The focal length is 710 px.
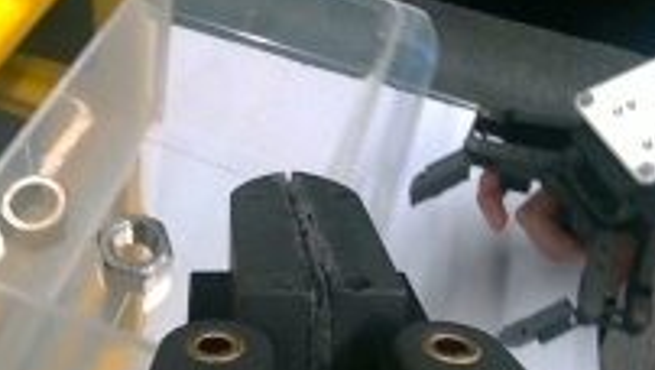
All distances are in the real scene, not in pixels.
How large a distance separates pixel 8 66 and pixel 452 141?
400 mm

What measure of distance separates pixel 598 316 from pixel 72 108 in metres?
0.311

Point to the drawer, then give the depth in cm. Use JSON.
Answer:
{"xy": [72, 147], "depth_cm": 17.1}

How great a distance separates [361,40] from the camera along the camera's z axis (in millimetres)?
201

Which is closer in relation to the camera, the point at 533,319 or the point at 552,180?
the point at 533,319

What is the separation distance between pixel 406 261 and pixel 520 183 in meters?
0.102

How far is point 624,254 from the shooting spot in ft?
1.326

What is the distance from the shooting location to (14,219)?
153 millimetres

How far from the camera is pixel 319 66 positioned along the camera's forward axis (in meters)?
0.210

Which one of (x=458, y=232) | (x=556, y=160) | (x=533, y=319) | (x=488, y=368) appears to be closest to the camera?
(x=488, y=368)

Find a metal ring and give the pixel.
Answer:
(37,202)

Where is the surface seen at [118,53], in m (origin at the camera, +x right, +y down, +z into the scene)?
(-0.055, -0.035, 0.180)

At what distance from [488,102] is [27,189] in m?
1.362

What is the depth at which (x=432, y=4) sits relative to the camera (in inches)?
62.58

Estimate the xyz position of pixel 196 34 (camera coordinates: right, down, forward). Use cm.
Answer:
(-4.0, -4.6, 21.2)

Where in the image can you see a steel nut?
(134,248)

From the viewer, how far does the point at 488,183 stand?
44.2 cm

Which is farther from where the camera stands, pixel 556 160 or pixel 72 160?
pixel 556 160

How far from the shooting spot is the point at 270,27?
0.668 feet

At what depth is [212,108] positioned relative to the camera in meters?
0.234
